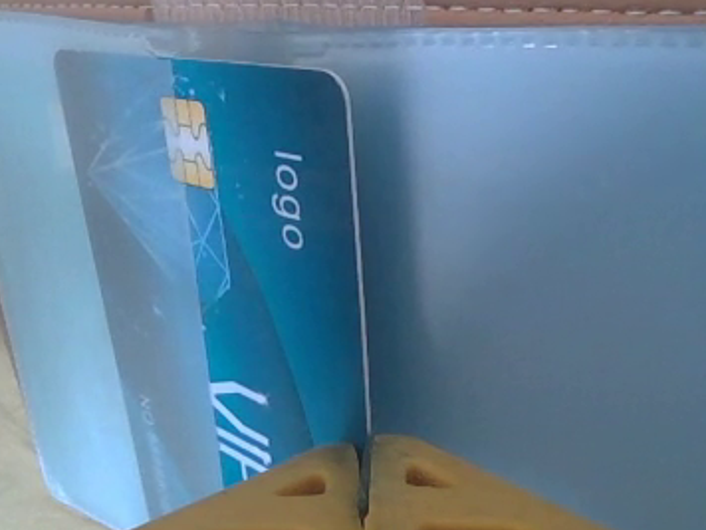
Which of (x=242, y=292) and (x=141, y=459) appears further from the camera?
(x=141, y=459)

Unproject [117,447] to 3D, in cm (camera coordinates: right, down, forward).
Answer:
(-4.1, 3.2, 14.1)

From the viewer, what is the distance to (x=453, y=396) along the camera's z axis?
10.1 centimetres

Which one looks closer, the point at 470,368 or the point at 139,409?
the point at 470,368

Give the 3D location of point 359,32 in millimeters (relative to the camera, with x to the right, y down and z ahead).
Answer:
(1, -26, 86)

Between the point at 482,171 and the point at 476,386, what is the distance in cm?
2.8

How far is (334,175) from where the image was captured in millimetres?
87

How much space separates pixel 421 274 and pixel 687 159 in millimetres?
34

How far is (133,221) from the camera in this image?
0.113 meters

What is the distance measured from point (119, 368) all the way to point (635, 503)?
0.268ft

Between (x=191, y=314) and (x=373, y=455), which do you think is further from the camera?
(x=191, y=314)

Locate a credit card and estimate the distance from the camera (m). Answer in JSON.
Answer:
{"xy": [233, 265], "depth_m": 0.100}

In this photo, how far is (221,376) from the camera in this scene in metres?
0.110

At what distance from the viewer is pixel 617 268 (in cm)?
8.1

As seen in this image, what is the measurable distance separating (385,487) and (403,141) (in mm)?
37

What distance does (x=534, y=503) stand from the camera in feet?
0.252

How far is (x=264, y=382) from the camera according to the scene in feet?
0.346

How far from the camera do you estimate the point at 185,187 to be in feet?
0.333
